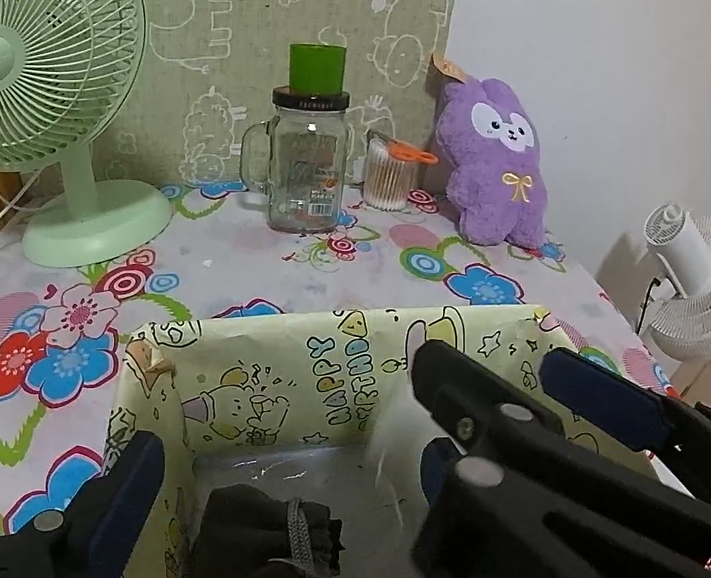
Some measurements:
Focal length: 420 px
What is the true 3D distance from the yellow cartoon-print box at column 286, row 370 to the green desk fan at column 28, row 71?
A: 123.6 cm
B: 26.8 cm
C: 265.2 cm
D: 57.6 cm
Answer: B
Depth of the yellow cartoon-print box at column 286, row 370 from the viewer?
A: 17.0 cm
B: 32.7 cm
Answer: A
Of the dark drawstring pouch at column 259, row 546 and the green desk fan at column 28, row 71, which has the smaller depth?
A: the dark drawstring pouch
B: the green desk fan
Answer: A
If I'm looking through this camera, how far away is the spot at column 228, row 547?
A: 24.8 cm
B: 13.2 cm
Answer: B
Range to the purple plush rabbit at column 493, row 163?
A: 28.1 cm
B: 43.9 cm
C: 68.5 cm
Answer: B
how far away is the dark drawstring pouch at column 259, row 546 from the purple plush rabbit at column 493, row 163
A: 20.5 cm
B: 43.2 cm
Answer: B
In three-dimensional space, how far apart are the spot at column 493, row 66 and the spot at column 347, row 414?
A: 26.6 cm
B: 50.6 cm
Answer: B
